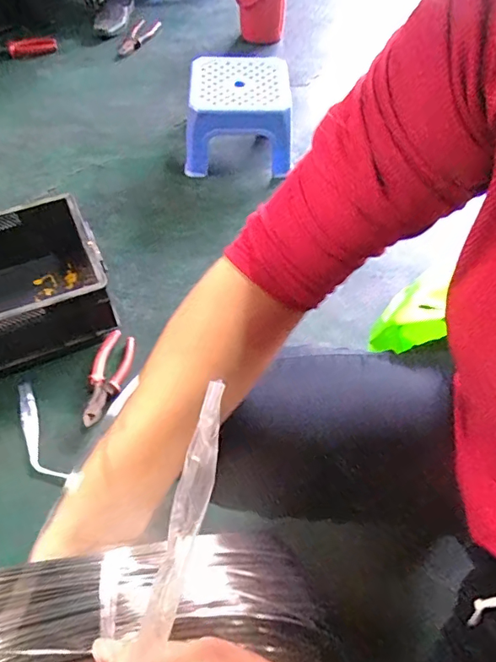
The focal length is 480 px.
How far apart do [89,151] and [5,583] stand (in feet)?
3.199

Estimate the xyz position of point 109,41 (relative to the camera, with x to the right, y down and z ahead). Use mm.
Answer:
(-386, -803, 1332)

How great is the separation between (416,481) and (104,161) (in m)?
0.925

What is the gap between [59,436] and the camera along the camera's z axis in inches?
28.21

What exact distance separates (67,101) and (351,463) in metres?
1.088

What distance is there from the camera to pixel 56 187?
1007 millimetres

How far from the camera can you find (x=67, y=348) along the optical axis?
781 mm

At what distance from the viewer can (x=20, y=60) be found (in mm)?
1261

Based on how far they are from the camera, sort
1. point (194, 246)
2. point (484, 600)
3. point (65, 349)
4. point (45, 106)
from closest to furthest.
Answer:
1. point (484, 600)
2. point (65, 349)
3. point (194, 246)
4. point (45, 106)

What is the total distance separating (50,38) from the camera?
1327 millimetres

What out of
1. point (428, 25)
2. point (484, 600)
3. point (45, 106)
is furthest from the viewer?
point (45, 106)

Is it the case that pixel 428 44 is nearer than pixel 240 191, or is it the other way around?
pixel 428 44

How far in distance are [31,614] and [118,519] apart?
0.067 metres

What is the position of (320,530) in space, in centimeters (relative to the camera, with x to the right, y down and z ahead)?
(6.6, 18.1, 43.4)

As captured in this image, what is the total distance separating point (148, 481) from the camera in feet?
1.030

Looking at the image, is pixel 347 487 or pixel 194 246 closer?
pixel 347 487

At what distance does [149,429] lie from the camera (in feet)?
1.029

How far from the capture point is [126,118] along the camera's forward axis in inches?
46.59

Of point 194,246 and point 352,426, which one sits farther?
point 194,246

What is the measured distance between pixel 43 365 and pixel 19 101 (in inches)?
26.10

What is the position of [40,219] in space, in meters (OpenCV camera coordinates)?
(-0.361, -0.193, 0.831)

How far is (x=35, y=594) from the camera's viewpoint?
271 mm

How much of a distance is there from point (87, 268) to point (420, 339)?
60.0 centimetres
